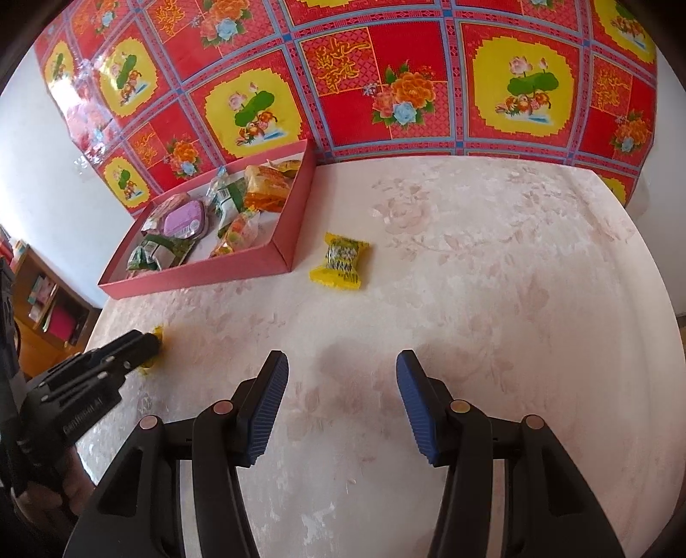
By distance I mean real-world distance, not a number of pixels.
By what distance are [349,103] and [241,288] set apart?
0.673ft

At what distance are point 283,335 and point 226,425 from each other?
9.6cm

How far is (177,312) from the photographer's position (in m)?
0.20

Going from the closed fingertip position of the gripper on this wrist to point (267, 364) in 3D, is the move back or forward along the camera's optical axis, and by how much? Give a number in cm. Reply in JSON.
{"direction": "back", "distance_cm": 2.6}

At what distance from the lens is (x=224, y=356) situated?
0.16m

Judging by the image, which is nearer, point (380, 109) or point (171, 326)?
point (171, 326)

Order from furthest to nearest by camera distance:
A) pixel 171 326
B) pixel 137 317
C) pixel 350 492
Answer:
pixel 137 317, pixel 171 326, pixel 350 492

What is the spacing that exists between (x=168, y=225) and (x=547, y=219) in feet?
1.22

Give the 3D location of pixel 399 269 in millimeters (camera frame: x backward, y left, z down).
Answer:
(-169, -36, -12)

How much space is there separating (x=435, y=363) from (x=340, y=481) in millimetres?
79

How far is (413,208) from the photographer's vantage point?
0.20m

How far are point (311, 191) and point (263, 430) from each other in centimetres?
22.7

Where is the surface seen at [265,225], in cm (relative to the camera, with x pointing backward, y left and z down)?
(-23.1, 7.2, -5.8)

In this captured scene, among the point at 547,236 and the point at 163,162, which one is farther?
the point at 163,162

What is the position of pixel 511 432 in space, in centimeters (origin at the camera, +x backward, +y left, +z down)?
(-6.1, -5.2, 4.5)

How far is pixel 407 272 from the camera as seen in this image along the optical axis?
167 millimetres

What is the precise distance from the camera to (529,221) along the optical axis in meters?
0.16

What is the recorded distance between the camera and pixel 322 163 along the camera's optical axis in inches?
11.20

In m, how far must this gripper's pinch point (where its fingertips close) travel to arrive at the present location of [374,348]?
0.02

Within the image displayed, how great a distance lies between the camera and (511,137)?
20.4 centimetres

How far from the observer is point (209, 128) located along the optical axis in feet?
0.81

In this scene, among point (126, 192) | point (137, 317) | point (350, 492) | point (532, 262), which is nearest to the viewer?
point (350, 492)

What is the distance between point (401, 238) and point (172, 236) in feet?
0.78

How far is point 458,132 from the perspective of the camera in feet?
0.72

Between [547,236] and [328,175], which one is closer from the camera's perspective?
[547,236]

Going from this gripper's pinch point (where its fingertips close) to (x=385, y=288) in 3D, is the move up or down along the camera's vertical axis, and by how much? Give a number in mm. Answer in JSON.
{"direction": "up", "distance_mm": 36}

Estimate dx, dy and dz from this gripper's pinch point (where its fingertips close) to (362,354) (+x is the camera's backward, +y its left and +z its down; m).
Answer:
(-0.013, -0.009, 0.000)
